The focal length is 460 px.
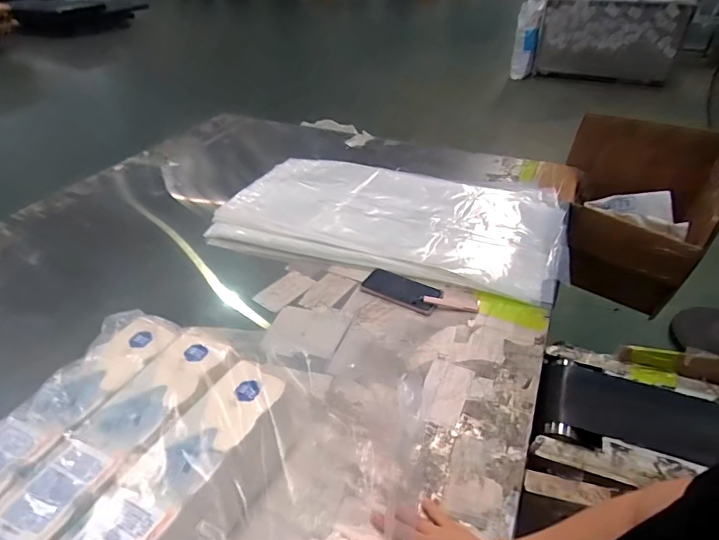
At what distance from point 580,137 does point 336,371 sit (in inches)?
42.30

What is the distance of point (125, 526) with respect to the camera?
48.5 centimetres

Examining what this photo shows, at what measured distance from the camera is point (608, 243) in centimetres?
123.2

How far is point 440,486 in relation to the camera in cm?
64.0

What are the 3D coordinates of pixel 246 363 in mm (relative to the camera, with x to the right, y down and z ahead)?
(-159, 132, 648)

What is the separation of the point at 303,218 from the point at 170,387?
60.0 cm

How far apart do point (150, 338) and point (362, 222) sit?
1.996 feet

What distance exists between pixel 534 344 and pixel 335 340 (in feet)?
1.215

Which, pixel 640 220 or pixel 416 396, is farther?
pixel 640 220

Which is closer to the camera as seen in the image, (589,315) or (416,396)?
(416,396)

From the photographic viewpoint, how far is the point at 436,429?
2.344ft

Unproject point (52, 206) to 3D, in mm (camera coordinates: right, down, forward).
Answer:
(-828, -172, 1255)

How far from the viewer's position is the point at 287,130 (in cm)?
165.4

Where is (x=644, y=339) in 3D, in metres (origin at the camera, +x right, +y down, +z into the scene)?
(1.221, 0.298, 1.948)

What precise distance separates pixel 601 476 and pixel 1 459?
766mm

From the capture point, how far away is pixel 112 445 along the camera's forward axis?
56.3cm

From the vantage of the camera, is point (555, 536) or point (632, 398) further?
point (632, 398)

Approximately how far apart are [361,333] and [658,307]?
3.022ft

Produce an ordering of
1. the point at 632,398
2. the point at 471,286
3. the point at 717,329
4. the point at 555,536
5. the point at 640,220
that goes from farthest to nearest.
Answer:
the point at 717,329
the point at 640,220
the point at 471,286
the point at 632,398
the point at 555,536

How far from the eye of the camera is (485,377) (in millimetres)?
787

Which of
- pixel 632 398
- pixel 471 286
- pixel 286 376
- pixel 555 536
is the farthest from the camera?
pixel 471 286

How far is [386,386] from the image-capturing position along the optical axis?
785 millimetres

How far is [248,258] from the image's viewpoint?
42.88 inches
